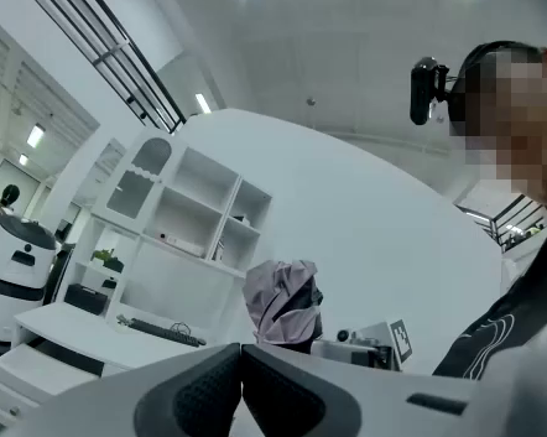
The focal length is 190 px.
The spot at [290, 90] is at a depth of 4.15 m.
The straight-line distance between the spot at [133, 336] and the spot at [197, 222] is 0.82 m.
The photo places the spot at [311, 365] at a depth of 0.07 m.
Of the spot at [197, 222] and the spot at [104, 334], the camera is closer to the spot at [104, 334].
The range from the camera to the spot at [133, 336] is 0.61 m.
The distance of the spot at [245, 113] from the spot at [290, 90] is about 2.22 m.
